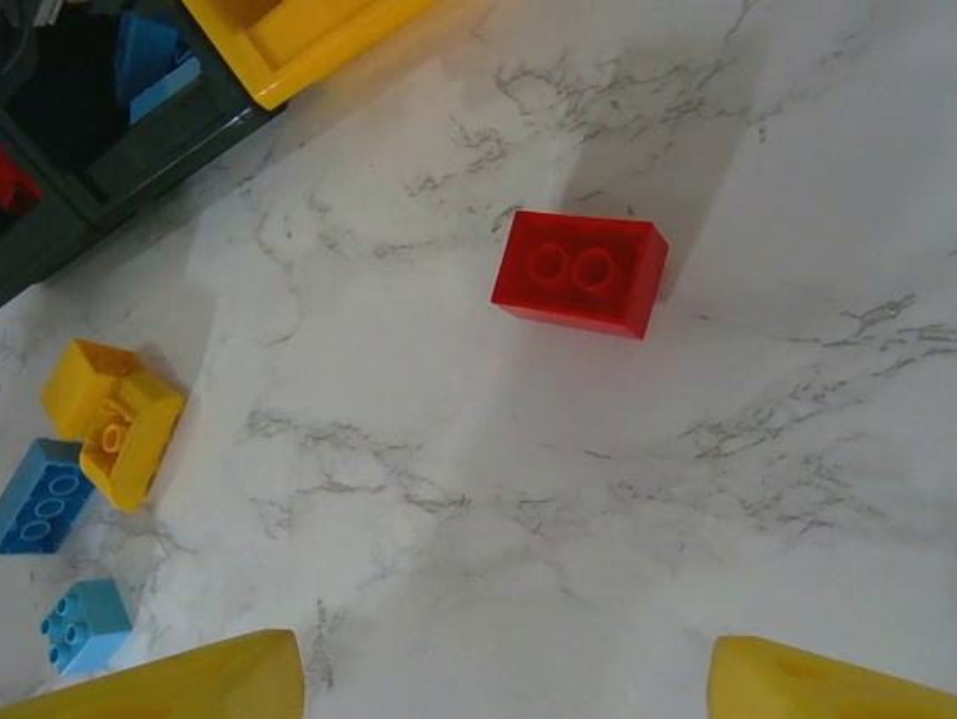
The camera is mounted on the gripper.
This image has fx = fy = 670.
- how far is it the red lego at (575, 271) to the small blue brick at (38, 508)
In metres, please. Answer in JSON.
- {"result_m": 0.305}
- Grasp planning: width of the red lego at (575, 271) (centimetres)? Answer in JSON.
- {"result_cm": 3.4}
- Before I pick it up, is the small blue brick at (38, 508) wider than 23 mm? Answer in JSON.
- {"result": true}
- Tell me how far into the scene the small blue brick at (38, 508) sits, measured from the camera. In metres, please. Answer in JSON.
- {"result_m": 0.337}
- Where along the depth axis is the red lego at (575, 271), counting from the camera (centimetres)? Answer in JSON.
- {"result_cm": 20.6}
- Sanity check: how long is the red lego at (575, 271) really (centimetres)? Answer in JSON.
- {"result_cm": 5.0}
